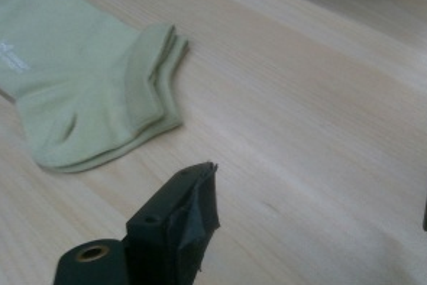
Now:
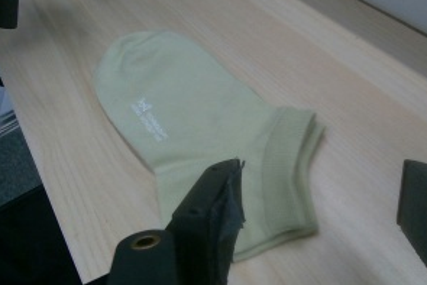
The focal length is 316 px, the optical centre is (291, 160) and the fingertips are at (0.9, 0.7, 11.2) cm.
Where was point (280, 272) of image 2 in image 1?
[148, 165]
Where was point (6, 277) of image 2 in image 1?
out of view
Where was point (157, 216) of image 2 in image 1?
[22, 139]
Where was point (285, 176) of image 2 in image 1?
[142, 77]
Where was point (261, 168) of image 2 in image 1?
[124, 78]
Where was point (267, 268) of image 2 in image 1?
[136, 163]
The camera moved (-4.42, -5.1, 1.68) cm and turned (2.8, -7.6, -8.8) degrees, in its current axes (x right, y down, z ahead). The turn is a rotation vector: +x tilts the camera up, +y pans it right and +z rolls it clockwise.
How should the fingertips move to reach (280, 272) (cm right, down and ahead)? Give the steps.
Match in image 1: (148, 165)
Lens distortion: small
Without the rotation = (148, 165) rotated by (-2.8, 7.6, 8.8) degrees = (195, 162)
Disparity in y = 162 - 272 = -110 px
Pixels from centre = 162 - 160 = 2 px
Depth = (focal length * move down - pixels from centre * move ahead) / disparity = (316 * (-5.1) - 2 * 1.68) / (-110) = (-1611.6 - 3.36) / (-110) = -1614.96 / (-110) = 14.7 cm
Right of the camera = (x - centre x) * depth / focal length = (280 - 291) * 14.7 / 316 = -0.5 cm
Down from the camera = (y - centre y) * depth / focal length = (272 - 160) * 14.7 / 316 = 5.2 cm
From the fingertips = (right, down, depth) - fingertips = (-0.5, 5.2, 14.7) - (0.9, 0.7, 11.2) = (-1.4, 4.5, 3.5) cm
Between the fingers? no
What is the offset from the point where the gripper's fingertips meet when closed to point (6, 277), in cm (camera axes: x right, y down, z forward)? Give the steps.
Match in image 1: out of view, so can't triangulate
Depth by eye: about 22.7 cm
Right of the camera: about -20.7 cm
Down from the camera: about 8.5 cm
From the fingertips = (right, down, depth) - fingertips = (-20.7, 8.5, 22.7) - (0.9, 0.7, 11.2) = (-21.6, 7.8, 11.5) cm
Between the fingers? no
